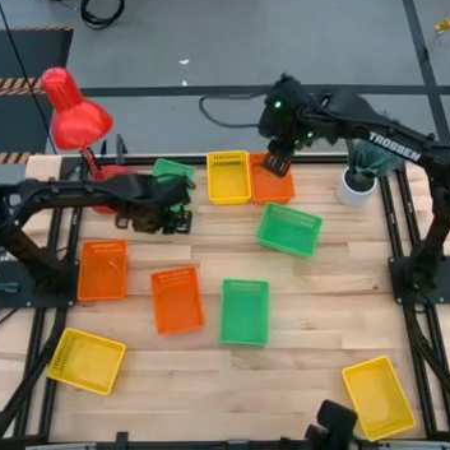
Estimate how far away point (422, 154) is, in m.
0.668
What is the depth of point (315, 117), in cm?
70.9
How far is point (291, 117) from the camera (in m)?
0.760
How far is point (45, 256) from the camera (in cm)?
89.7
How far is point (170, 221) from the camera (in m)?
0.958
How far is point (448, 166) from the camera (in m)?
0.660
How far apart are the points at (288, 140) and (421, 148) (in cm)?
26.3
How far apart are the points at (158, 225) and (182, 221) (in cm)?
5.7
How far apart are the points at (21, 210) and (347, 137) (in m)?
0.573
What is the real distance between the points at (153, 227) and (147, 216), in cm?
7.8
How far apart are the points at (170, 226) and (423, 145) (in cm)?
57.1
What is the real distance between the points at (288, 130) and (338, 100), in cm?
13.6
